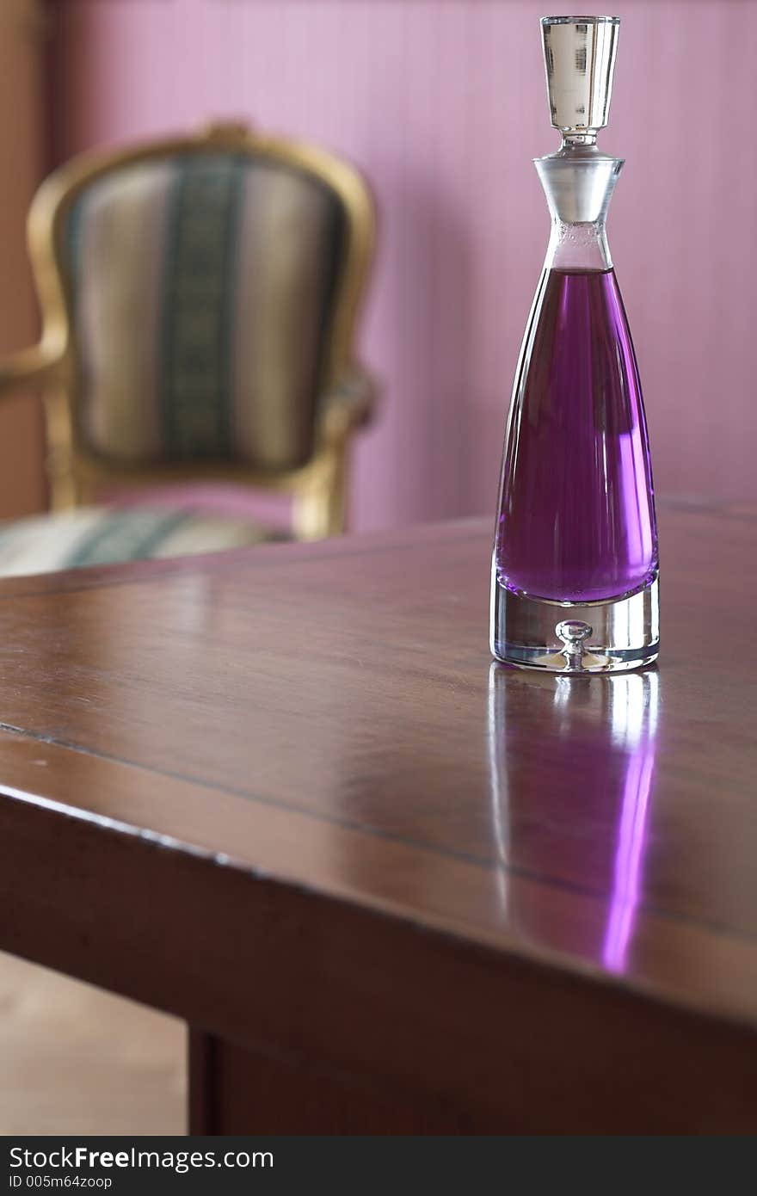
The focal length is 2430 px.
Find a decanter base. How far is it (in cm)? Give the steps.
Pixel: (575, 631)
Opposite edges: (492, 631), (659, 633)
Span in pixels = sqrt((659 - 492)**2 + (633 - 631)**2) = 167 px
Actual span ~ 8.8 cm
Distance from the camera = focal length * actual span / span in pixels = 2430 * 8.8 / 167 = 128.0 cm
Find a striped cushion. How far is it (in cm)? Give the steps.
Pixel: (202, 309)
Opposite edges: (186, 459), (219, 153)
Span in pixels = sqrt((219 - 186)**2 + (459 - 153)**2) = 308 px
Actual span ~ 41.1 cm
Distance from the camera = focal length * actual span / span in pixels = 2430 * 41.1 / 308 = 324.3 cm
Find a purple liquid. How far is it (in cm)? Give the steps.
Pixel: (578, 453)
Opposite edges: (575, 601), (578, 270)
Span in pixels = sqrt((578 - 575)**2 + (601 - 270)**2) = 331 px
Actual span ~ 17.2 cm
Distance from the camera = focal length * actual span / span in pixels = 2430 * 17.2 / 331 = 126.3 cm
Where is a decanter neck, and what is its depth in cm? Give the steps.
Pixel: (578, 205)
Opposite edges: (574, 140), (579, 268)
Span in pixels = sqrt((579 - 574)**2 + (268 - 140)**2) = 128 px
Actual span ~ 6.6 cm
Distance from the camera = focal length * actual span / span in pixels = 2430 * 6.6 / 128 = 125.3 cm
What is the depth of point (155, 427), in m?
3.277
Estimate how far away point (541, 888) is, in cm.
97.3
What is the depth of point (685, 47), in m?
2.960
